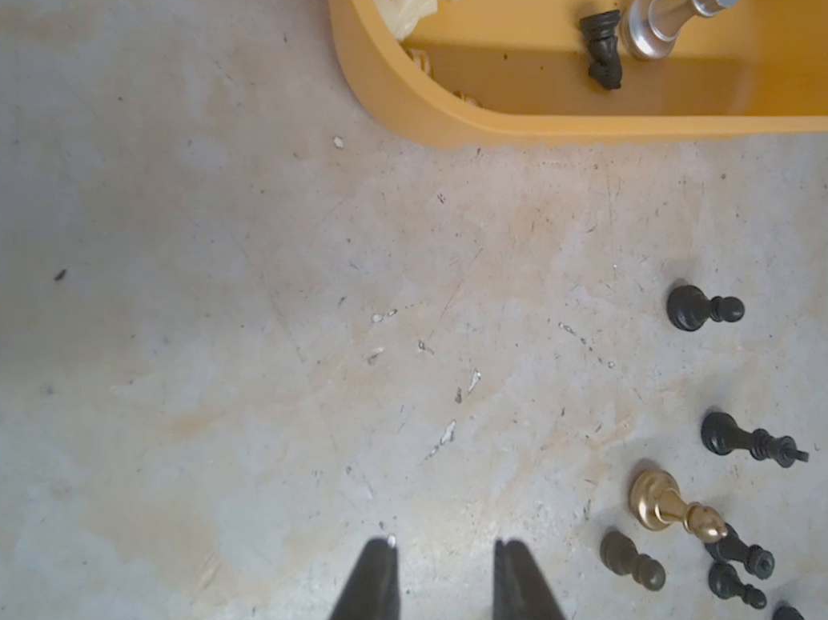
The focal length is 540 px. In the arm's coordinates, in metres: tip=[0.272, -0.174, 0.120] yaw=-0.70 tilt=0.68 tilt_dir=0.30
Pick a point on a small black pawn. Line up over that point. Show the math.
Small black pawn: at (692, 310)
Where the gripper would land: (306, 425)
Gap right in the image ≈ 0.174 m
Gap up in the image ≈ 0.037 m
Image right, in the arm's axes = (cos(yaw), sin(yaw)) = (cos(-0.70), sin(-0.70)) = (0.765, -0.644)
Image up, in the arm's axes = (-sin(yaw), cos(yaw)) = (0.644, 0.765)
Move = gap right × image right + gap up × image up = 0.174 × (0.765, -0.644) + 0.037 × (0.644, 0.765) = (0.157, -0.084) m
Target = tip + move = (0.272, -0.174) + (0.157, -0.084) = (0.429, -0.258) m
Length of the move = √(0.157² + (-0.084)²) = 0.178 m
Lined up to begin with (within 0.02 m)? 0.178 ≥ 0.02, so no
